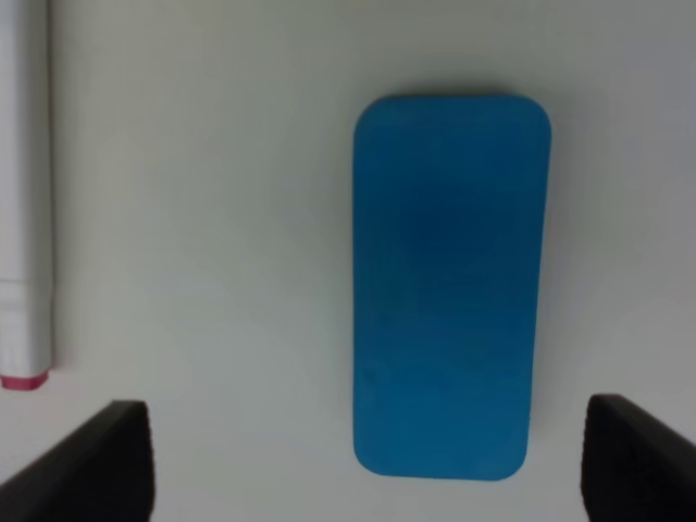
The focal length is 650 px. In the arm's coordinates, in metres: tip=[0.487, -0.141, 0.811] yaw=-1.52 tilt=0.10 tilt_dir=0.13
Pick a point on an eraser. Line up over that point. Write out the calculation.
Eraser: pixel (451, 282)
Going straight down, the gripper lands at: (365, 311)
Offset right in the picture ≈ 0.023 m
Offset up in the picture ≈ 0.009 m
Picture right, in the arm's axes = (cos(yaw), sin(yaw)) = (cos(-1.52), sin(-1.52)) = (0.051, -0.999)
Picture up, in the arm's axes = (-sin(yaw), cos(yaw)) = (0.999, 0.051)
Move = offset right × picture right + offset up × picture up = 0.023 × (0.051, -0.999) + 0.009 × (0.999, 0.051) = (0.010, -0.023) m
Goal = tip + move = (0.487, -0.141) + (0.010, -0.023) = (0.497, -0.164) m
Distance to move = √(0.010² + (-0.023)²) = 0.025 m
Lined up already (within 0.02 m)? 0.025 ≥ 0.02, so no
